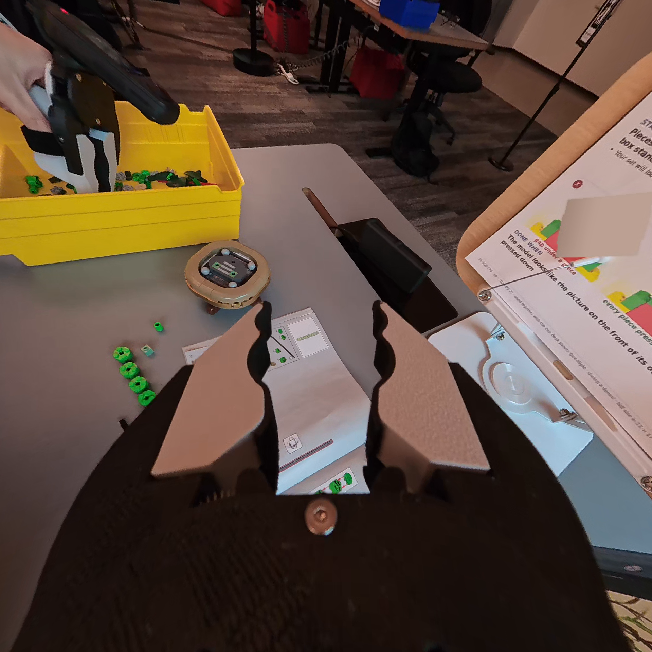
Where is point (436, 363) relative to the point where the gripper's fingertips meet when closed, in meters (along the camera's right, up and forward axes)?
(0.039, -0.026, -0.061)

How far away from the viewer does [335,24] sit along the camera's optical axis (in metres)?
2.348

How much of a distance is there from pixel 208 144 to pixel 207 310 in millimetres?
327

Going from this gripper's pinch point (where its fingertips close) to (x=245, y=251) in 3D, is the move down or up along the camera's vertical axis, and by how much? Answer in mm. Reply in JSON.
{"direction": "up", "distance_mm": 85}

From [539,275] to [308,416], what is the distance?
272 mm

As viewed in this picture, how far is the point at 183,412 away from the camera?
0.075m

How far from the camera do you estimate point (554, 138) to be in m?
3.322

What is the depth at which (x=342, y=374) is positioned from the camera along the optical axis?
352mm

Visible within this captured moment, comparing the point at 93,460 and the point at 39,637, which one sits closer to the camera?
the point at 39,637

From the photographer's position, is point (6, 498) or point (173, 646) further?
point (6, 498)

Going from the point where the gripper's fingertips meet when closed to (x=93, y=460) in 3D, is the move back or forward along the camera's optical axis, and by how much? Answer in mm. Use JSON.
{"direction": "forward", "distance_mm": 106}

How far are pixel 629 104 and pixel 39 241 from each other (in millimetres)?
586

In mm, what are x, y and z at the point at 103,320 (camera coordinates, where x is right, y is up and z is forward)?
(-269, 7, 331)

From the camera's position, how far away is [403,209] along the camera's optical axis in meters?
1.868

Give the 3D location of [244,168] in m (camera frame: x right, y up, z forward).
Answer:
(-0.163, 0.314, 0.546)

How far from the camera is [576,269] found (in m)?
0.241

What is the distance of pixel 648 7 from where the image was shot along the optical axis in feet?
13.159

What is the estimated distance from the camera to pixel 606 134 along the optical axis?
222 mm

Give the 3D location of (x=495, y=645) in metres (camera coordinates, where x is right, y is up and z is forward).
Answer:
(0.023, -0.043, 0.037)

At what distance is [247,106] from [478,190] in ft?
6.462

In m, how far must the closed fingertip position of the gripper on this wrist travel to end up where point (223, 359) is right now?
0.072

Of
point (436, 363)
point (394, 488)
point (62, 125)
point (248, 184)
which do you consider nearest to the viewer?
point (394, 488)

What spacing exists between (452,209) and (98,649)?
7.703ft

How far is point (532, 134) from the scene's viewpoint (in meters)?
3.232

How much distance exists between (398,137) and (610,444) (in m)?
2.387

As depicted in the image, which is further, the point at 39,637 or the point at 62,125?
the point at 62,125

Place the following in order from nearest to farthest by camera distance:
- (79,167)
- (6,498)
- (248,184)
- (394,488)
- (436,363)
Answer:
(394,488)
(436,363)
(6,498)
(79,167)
(248,184)
